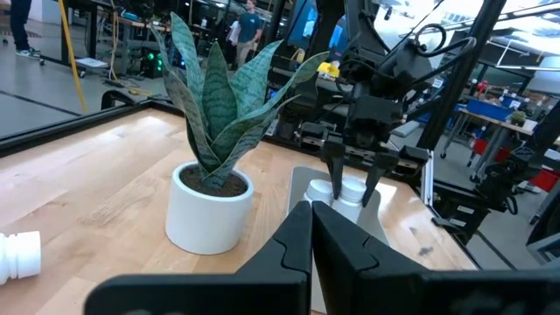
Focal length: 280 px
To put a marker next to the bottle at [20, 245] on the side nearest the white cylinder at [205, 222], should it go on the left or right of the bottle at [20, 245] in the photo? right
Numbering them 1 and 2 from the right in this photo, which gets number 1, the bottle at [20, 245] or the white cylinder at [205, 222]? the white cylinder
